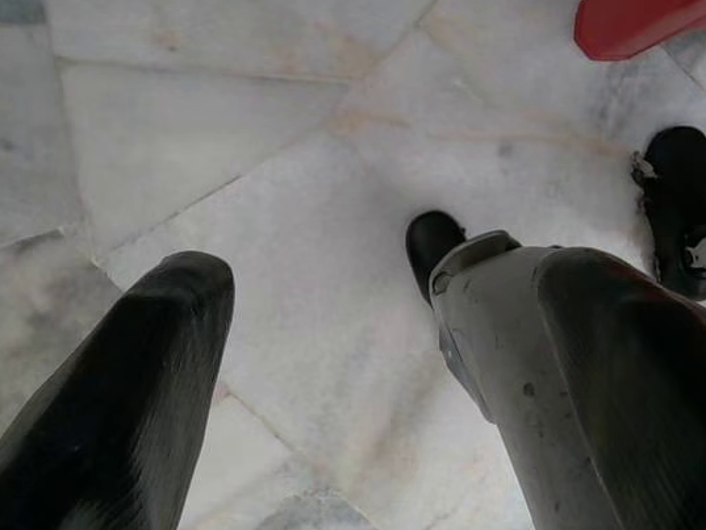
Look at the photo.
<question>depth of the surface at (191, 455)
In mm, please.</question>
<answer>Maybe 85 millimeters.</answer>
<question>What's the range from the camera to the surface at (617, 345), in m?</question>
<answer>Its depth is about 0.076 meters.</answer>
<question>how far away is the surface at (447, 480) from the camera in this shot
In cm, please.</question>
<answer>The depth is 65.6 centimeters.</answer>
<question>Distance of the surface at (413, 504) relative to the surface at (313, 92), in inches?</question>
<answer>19.9 inches</answer>
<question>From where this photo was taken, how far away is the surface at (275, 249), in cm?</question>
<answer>62.3 centimeters.</answer>
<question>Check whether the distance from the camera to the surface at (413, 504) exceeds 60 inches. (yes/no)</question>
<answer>no</answer>
